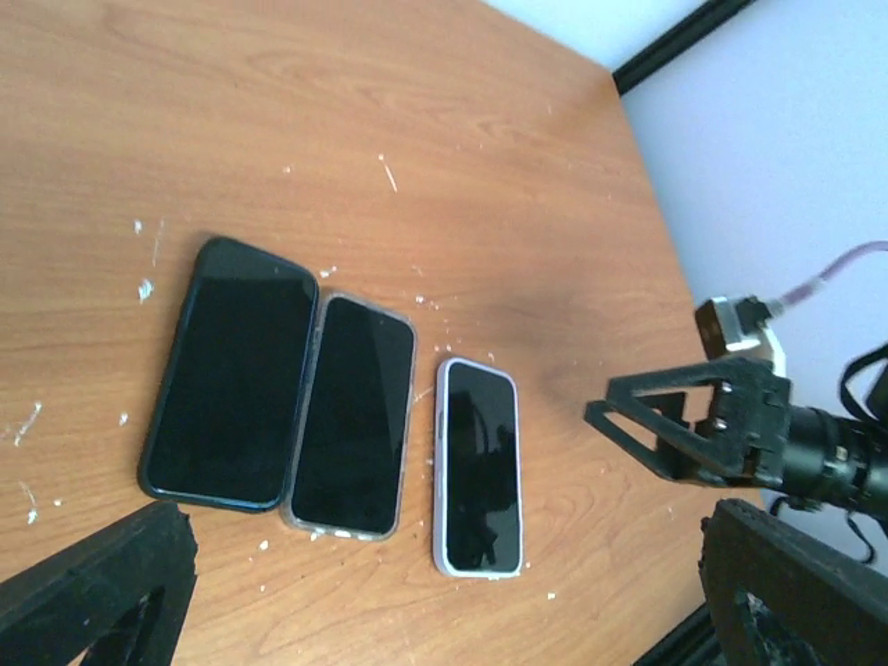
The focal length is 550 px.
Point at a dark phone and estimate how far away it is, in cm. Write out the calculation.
Pixel: (482, 516)
Edges: (482, 368), (482, 570)
Size in pixels = 570 − 368 = 202 px
True size ≈ 14.5 cm
Distance = focal length × true size / size in pixels = 550 × 14.5 / 202 = 39.5 cm
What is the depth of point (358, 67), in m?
0.462
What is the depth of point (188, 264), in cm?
31.3
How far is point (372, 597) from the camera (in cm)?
32.0
